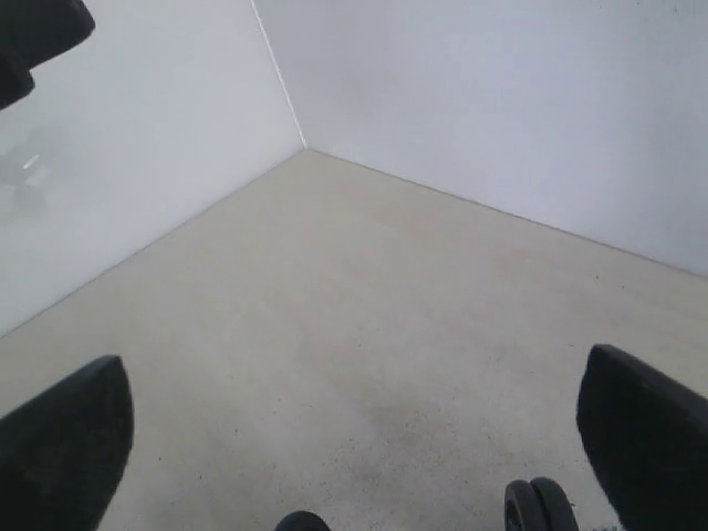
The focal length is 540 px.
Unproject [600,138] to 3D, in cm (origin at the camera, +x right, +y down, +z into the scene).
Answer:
(26.4, -11.0, 58.6)

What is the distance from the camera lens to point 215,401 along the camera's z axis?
619 millimetres

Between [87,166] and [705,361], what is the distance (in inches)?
31.82

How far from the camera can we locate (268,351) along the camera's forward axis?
0.664 metres

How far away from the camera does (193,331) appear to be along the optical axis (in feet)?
2.392

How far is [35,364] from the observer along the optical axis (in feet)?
2.463

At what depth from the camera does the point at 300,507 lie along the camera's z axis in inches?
19.44

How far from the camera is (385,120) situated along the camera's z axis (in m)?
0.823

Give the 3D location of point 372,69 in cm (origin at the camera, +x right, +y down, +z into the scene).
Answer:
(2.8, -24.4, 77.3)

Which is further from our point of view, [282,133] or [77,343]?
[282,133]

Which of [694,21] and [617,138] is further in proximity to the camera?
[617,138]

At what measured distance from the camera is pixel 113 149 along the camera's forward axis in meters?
0.819

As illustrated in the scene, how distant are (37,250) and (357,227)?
0.476 m

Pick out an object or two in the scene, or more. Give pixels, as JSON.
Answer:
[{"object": "paired discs", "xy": [537, 507]}]

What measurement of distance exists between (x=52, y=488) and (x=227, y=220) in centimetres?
88.2

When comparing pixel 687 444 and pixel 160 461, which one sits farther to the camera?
pixel 160 461

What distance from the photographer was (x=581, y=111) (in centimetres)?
58.1

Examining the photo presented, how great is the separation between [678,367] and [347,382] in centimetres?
32.6
